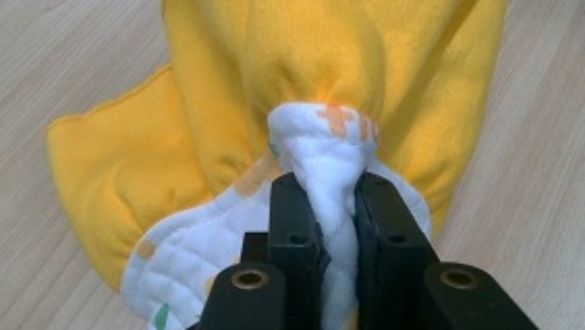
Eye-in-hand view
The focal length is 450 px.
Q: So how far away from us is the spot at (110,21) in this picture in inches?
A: about 10.5 in
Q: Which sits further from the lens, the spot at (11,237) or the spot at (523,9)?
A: the spot at (523,9)
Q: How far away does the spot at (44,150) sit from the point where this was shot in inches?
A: about 9.3 in
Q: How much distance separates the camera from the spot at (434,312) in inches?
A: about 2.6 in
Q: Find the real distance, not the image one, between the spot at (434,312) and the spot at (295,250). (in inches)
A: about 0.9 in
